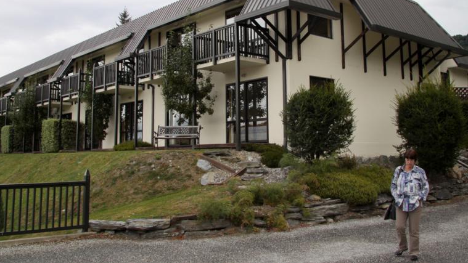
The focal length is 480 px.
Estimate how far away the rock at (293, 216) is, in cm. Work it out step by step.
Edge pixels: (284, 216), (302, 216)
Physical span ≈ 39.2 cm
Span in the image = 302 - 284 = 18 px
Depth = focal length * physical span / span in the image = 480 * 39.2 / 18 = 1045.3 cm
